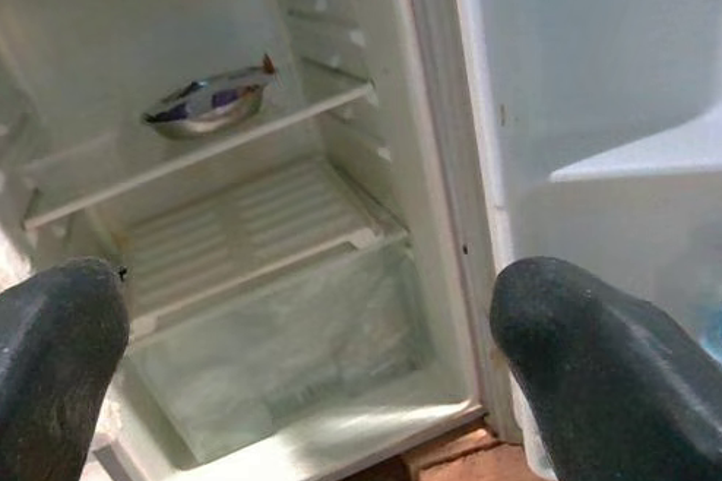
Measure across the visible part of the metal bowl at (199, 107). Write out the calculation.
Physical span ≈ 13.8 cm
Endpoints: (152, 126), (275, 78)
Span in the image = √((275 - 152)² + (126 - 78)²) = 132 px
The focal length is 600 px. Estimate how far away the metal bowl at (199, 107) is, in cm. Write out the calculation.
Distance = focal length · physical span / span in the image = 600 · 13.8 / 132 = 62.7 cm
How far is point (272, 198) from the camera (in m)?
0.806
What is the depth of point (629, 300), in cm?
7.7
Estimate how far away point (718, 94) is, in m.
0.398
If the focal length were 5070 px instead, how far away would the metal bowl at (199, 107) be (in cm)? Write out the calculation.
Distance = focal length · physical span / span in the image = 5070 · 13.8 / 132 = 530.0 cm
